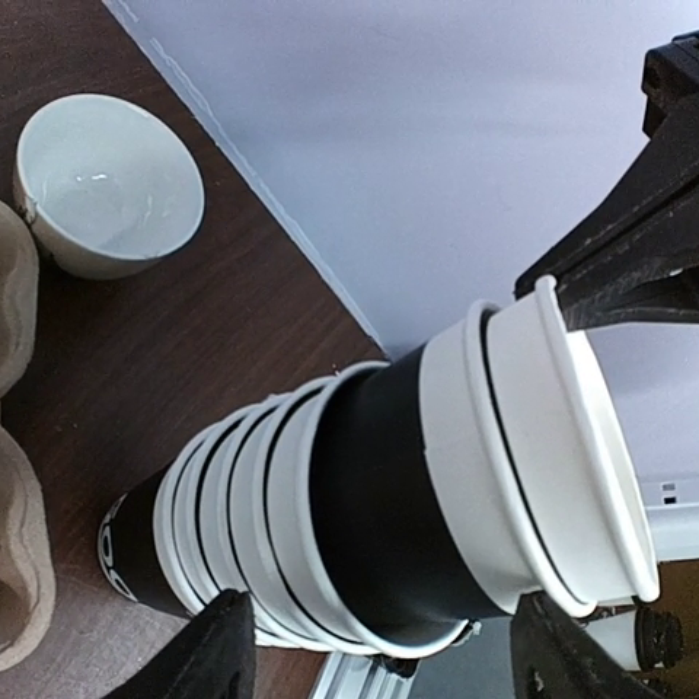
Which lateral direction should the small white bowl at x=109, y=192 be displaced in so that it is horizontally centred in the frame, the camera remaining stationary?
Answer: right
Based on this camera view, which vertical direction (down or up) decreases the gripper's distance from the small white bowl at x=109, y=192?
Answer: up
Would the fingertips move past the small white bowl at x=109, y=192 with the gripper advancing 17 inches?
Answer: yes
